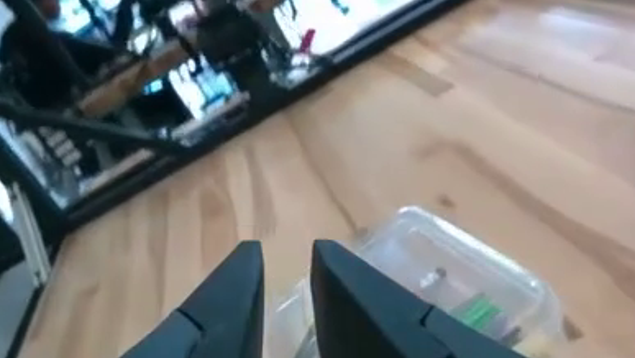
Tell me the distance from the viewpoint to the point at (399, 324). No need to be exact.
7 cm
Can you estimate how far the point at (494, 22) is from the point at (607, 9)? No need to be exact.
13 cm
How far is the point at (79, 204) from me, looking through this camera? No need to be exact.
74 cm
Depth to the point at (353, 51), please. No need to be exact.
77 cm
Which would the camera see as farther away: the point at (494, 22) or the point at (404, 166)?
the point at (494, 22)
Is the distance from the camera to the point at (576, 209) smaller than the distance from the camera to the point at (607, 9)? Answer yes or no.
yes
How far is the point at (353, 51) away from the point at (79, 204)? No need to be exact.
45 cm
